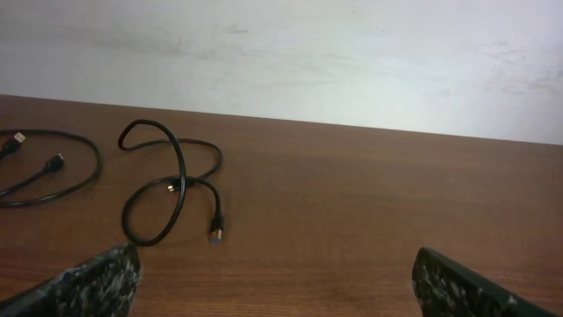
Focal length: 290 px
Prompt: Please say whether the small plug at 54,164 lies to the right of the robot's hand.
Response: No

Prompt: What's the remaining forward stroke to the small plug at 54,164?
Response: 27.2 cm forward.

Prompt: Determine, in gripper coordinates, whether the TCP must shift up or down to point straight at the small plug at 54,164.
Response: Down.

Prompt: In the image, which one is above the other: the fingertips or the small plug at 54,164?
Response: The small plug at 54,164.

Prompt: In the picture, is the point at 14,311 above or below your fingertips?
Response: Below.

